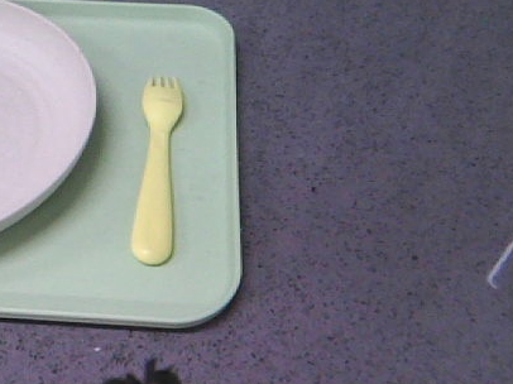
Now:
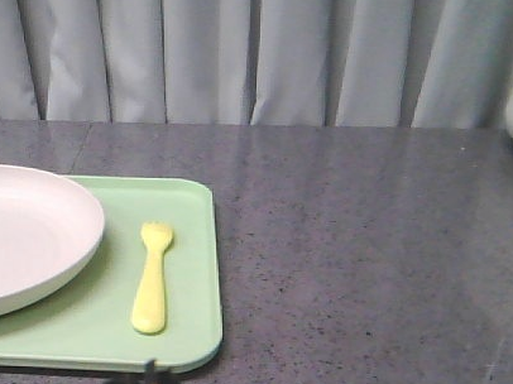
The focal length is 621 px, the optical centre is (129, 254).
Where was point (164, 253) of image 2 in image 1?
[172, 133]
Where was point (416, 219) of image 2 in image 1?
[487, 68]
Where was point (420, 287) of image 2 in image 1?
[482, 182]
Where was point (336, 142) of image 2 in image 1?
out of view
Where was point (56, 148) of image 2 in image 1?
out of view
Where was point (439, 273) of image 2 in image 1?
[507, 160]
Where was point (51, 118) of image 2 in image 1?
out of view
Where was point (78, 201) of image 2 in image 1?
[63, 55]
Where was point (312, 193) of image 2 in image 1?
[360, 25]
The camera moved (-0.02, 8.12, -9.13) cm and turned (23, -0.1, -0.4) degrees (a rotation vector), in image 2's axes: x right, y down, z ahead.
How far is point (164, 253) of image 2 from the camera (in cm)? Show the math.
Same point in image 1: (172, 133)
Lens distortion: small
Without the rotation = (172, 133) rotated by (-23, 0.1, 0.4) degrees = (173, 386)
Parallax in y = 386 - 253 = 133 px
Pixels from centre = 386 - 254 = 132 px
Depth = (focal length · move down - pixels from centre · move ahead) / parallax = (621 · 8.12 - 132 · (-9.13)) / 133 = (5042.52 - (-1205.16)) / 133 = 6247.68 / 133 = 47.0 cm
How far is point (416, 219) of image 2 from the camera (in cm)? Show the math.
Same point in image 1: (487, 68)
Lens distortion: small
Without the rotation = (487, 68) rotated by (-23, 0.1, 0.4) degrees = (476, 325)
Parallax in y = 325 - 219 = 106 px
Pixels from centre = 325 - 254 = 71 px
Depth = (focal length · move down - pixels from centre · move ahead) / parallax = (621 · 8.12 - 71 · (-9.13)) / 106 = (5042.52 - (-648.23)) / 106 = 5690.75 / 106 = 53.7 cm
